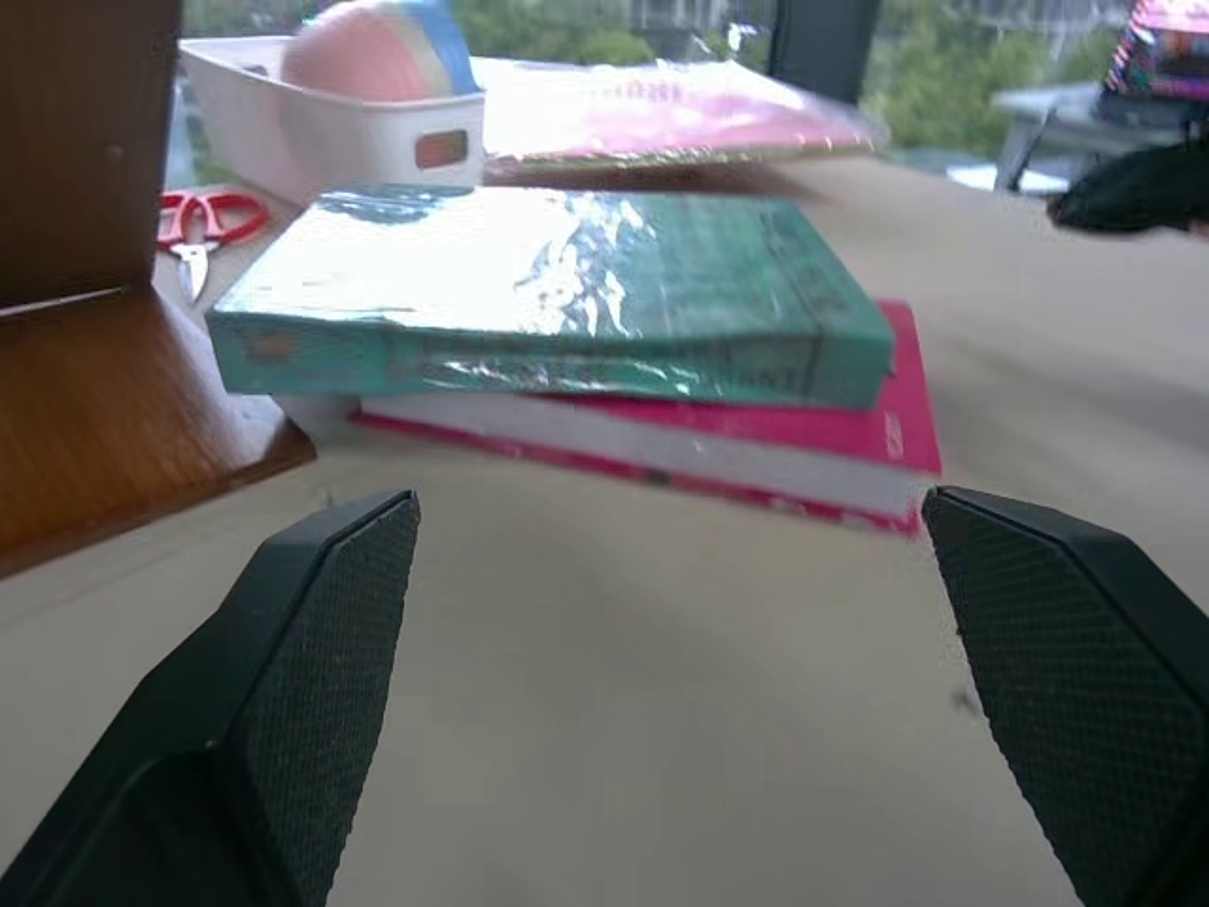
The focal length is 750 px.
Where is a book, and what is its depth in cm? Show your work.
Position in the image: (567, 284)
Edges: (230, 287), (872, 304)
Size in pixels = √((872 − 230)² + (304 − 287)²) = 642 px
Actual size ≈ 23.1 cm
Depth = focal length × actual size ÷ size in pixels = 750 × 23.1 ÷ 642 = 27.0 cm
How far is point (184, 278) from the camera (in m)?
0.39
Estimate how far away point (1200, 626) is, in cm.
6.4
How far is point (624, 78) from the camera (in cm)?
60.2
